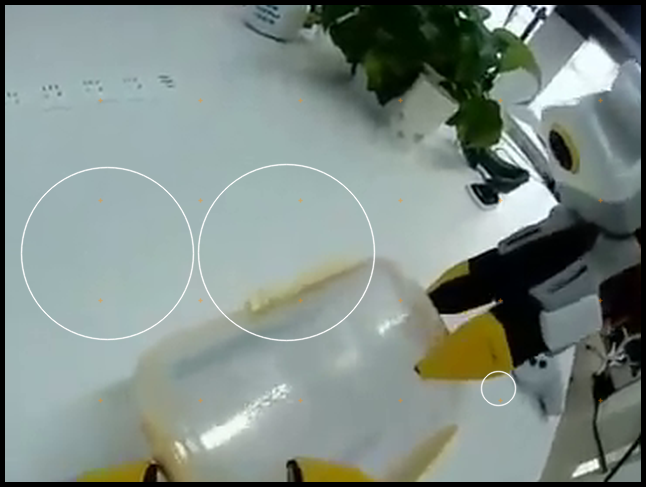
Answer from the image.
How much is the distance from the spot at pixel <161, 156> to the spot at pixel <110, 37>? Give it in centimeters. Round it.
25 centimeters
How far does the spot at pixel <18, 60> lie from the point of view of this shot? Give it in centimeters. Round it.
26 centimeters
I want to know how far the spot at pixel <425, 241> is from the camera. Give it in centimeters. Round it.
42 centimeters
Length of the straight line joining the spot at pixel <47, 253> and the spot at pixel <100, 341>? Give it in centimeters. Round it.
7 centimeters
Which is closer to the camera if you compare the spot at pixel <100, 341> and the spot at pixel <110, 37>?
The spot at pixel <100, 341>
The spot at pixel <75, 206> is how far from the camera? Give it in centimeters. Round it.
21 centimeters
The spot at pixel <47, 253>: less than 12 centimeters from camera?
No
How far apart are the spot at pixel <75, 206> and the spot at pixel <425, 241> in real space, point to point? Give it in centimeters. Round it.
36 centimeters
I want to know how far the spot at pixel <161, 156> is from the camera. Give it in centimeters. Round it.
28 centimeters
